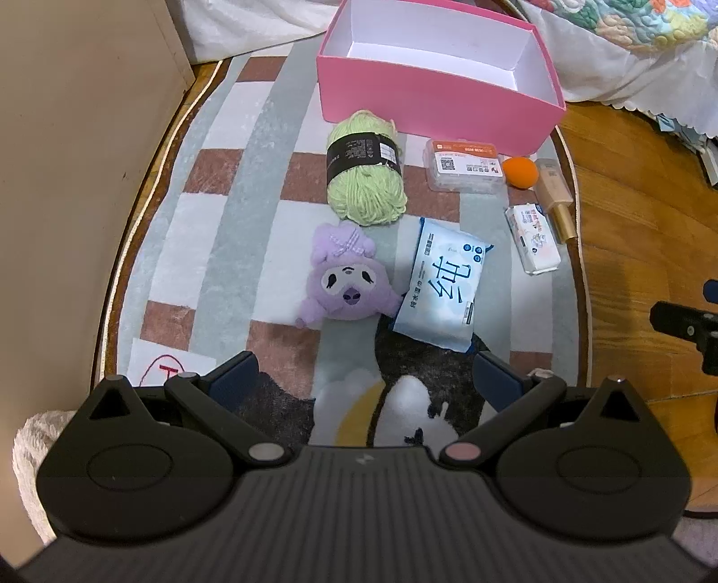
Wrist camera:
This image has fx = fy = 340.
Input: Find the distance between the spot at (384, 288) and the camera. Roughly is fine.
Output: 12 inches
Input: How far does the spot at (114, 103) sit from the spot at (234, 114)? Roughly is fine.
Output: 7 inches
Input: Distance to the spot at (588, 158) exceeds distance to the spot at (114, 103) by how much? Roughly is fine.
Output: 6 inches
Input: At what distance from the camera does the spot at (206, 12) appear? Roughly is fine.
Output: 14 inches
